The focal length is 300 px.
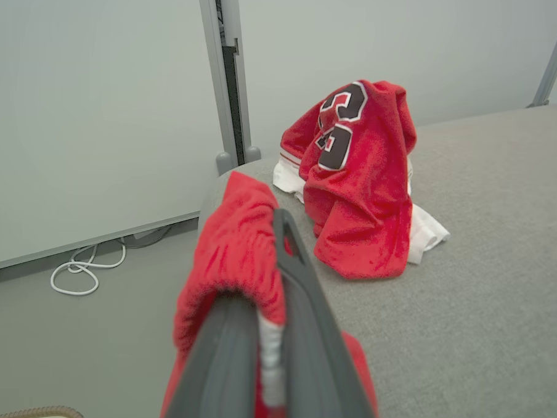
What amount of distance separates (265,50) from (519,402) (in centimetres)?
69.4

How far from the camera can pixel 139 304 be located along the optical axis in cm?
70.3

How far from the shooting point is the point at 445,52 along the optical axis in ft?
2.680

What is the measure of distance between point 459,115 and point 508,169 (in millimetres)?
693

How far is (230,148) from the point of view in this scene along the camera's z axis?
77.3cm

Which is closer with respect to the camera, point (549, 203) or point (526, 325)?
point (526, 325)

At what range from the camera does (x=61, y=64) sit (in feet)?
1.781

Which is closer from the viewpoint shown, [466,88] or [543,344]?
[543,344]

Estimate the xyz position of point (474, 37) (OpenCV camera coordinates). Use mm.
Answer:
(549, -480, 819)

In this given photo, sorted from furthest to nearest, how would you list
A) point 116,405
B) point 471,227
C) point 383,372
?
point 116,405 → point 471,227 → point 383,372

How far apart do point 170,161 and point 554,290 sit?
72.0 centimetres

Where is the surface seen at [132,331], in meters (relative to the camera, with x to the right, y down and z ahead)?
(-0.319, 0.267, 0.645)

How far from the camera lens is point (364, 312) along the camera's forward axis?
0.827ft

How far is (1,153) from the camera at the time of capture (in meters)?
0.587

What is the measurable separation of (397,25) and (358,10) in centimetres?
12.0

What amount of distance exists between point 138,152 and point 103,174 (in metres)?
0.096

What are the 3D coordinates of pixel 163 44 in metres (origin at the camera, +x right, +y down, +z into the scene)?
(-0.231, -0.331, 0.585)

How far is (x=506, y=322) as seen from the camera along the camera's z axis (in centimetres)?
23.8

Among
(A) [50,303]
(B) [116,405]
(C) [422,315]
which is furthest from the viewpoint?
(A) [50,303]

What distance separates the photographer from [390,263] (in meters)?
0.270

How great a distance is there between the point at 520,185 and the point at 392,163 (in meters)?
0.215

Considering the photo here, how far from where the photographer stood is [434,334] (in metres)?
0.234

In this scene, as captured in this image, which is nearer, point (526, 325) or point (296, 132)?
point (526, 325)
